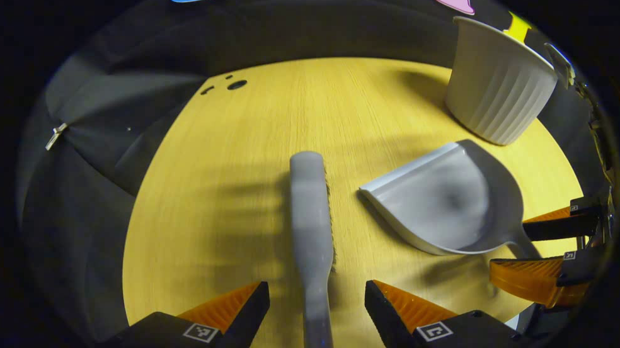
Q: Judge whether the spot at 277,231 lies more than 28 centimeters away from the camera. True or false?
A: False.
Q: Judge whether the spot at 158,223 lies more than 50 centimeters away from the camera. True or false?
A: False.
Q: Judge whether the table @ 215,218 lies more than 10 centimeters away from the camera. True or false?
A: True.
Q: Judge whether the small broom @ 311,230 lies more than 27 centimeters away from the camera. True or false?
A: False.
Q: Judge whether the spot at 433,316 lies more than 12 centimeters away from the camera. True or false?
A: False.
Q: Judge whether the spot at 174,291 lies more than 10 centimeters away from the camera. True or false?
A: True.
